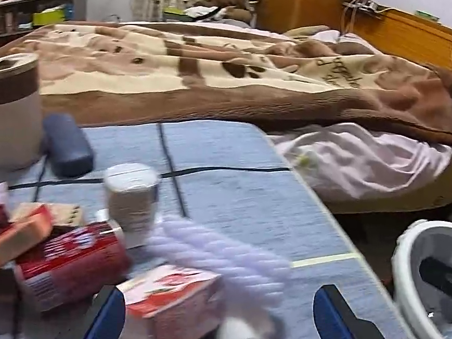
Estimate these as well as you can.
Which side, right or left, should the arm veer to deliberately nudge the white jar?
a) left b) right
a)
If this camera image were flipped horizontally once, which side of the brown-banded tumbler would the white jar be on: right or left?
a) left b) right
a)
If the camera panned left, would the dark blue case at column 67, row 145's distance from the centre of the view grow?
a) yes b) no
b)
